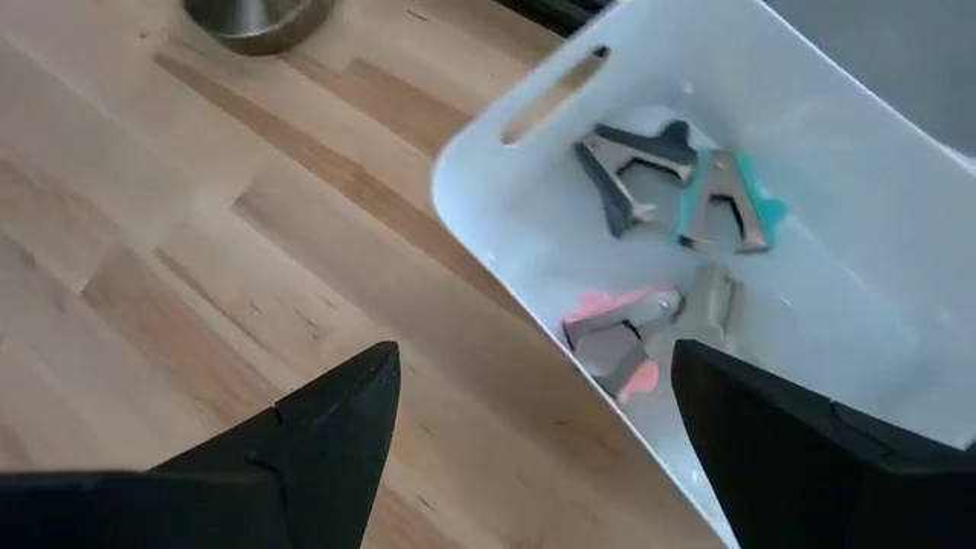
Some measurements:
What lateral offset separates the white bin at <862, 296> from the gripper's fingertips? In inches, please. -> right 6.0 inches
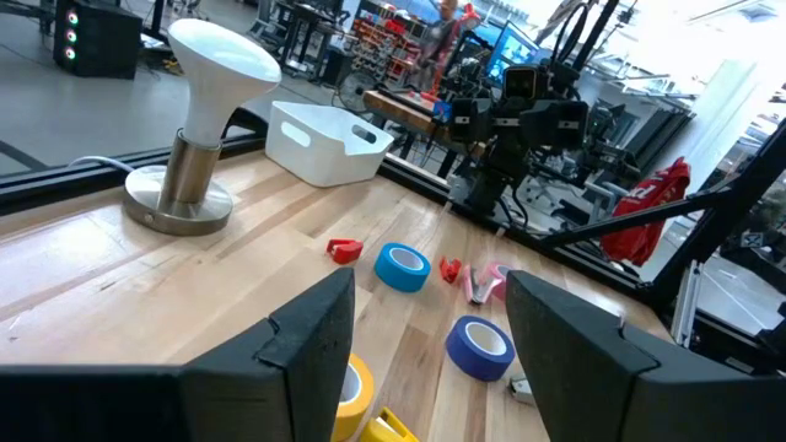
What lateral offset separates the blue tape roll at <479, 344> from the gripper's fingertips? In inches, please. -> right 2.8 inches
